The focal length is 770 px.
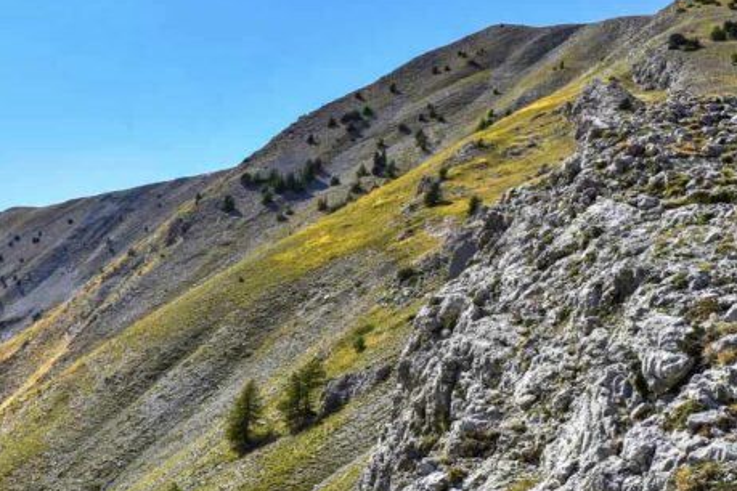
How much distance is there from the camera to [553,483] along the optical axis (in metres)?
15.8

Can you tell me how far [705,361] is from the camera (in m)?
15.9

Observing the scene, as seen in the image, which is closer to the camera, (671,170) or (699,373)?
(699,373)

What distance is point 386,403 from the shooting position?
4929cm

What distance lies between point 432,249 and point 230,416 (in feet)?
89.5

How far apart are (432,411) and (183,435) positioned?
4857 cm

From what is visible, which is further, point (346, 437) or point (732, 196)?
point (346, 437)

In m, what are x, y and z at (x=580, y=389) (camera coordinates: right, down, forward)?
(5.20, 3.65, 19.18)

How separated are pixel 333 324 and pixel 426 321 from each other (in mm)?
40279

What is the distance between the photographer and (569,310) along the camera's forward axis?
22.9 m

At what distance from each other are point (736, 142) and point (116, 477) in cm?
5953

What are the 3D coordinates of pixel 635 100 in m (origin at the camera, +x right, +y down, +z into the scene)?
(23.47, -12.44, 72.69)

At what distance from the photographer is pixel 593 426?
55.3 ft

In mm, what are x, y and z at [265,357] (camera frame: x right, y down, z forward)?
(-10489, 11481, 75810)

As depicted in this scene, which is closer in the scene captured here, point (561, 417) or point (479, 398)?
point (561, 417)

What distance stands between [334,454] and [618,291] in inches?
1185

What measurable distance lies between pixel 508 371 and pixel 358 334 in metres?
40.0

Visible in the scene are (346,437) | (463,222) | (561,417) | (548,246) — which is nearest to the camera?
(561,417)

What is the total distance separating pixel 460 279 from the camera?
34.6 meters

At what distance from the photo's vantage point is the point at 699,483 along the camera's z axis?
42.7 feet

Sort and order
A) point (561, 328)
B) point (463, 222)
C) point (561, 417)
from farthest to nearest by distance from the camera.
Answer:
point (463, 222)
point (561, 328)
point (561, 417)

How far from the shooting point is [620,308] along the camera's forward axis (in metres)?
20.2

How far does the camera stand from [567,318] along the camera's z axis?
22.6 m
